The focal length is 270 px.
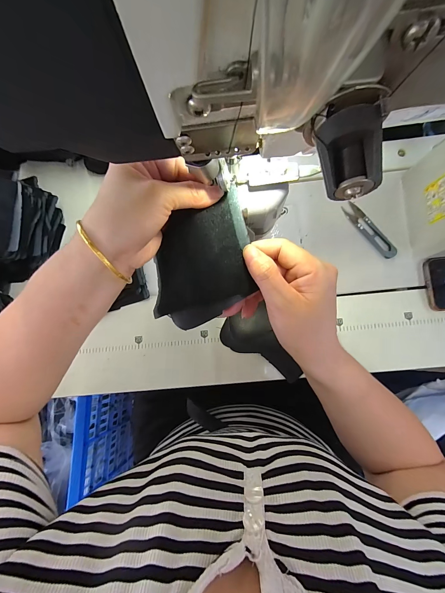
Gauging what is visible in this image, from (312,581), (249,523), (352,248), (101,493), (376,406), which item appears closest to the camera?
(312,581)

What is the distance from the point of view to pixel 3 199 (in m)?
0.371

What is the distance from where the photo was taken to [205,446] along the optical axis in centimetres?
24.8

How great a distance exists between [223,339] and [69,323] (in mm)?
219

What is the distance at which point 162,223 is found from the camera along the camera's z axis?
20.1 centimetres

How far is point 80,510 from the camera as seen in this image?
196mm

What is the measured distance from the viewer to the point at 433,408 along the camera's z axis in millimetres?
496

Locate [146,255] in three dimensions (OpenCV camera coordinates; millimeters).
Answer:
(-63, -34, 224)

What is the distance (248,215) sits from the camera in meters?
0.236

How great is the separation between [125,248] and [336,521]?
247mm

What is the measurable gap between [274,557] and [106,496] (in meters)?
0.135

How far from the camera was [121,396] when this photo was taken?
73.8 centimetres

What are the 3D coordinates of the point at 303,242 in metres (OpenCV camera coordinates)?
(0.122, -0.081, 0.402)

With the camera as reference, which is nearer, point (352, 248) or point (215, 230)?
point (215, 230)

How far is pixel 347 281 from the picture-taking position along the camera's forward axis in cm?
39.3

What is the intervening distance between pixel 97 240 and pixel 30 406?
18.9 centimetres

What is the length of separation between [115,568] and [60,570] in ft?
0.108

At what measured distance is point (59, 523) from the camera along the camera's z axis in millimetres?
185

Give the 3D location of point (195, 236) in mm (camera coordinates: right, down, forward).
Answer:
(-22, -50, 225)

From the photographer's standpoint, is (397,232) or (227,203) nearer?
(227,203)

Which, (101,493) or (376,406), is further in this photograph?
(376,406)

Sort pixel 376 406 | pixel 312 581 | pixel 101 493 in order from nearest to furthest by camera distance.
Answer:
pixel 312 581
pixel 101 493
pixel 376 406

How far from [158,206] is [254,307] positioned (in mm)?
123
